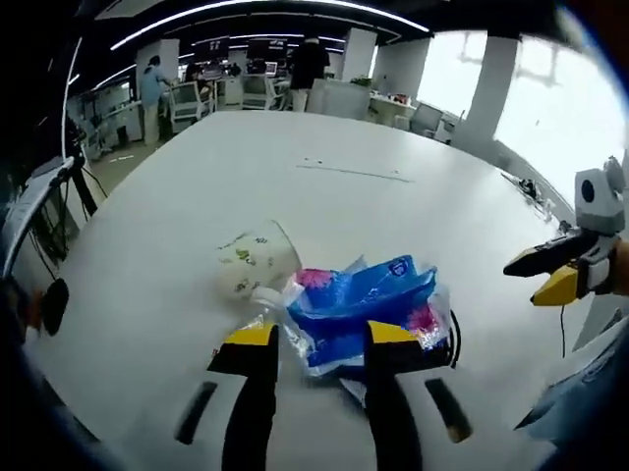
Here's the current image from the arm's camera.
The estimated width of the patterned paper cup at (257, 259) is 5.4 cm.
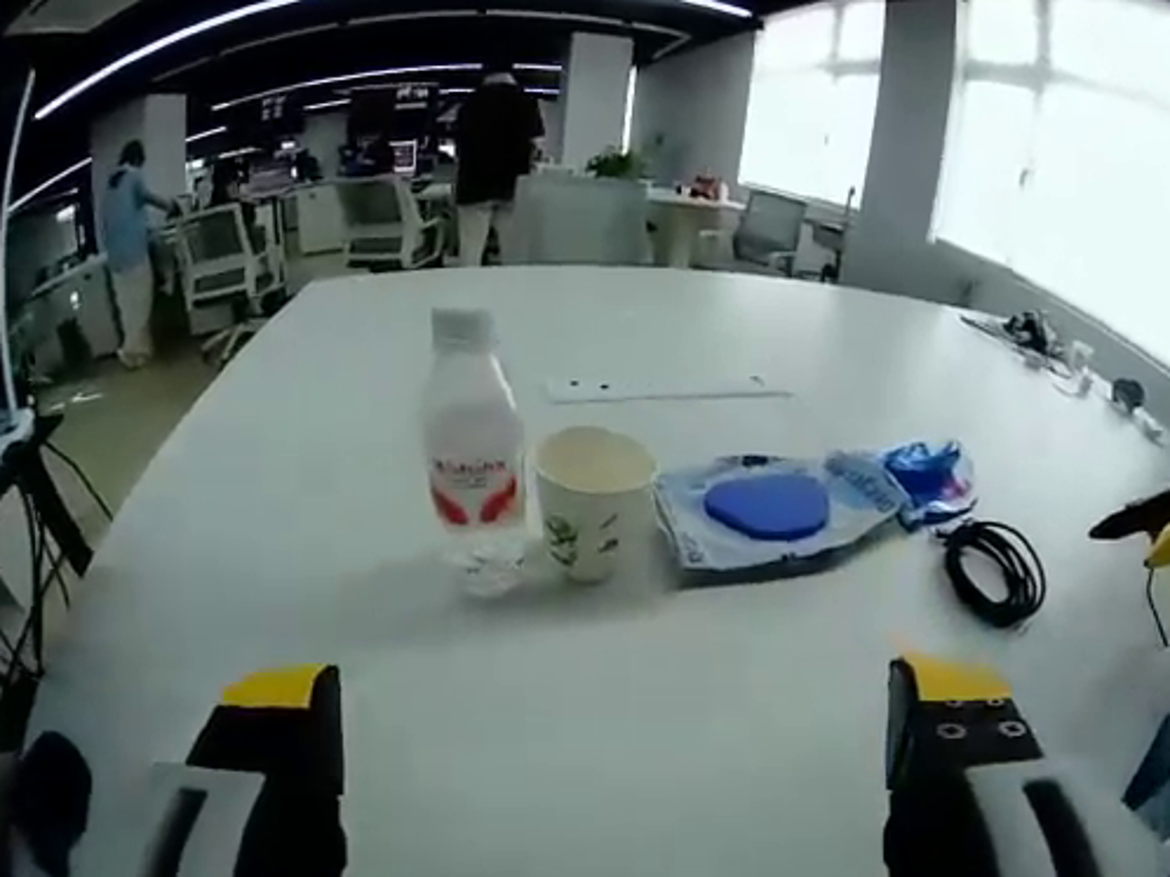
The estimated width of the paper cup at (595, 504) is 6.4 cm.
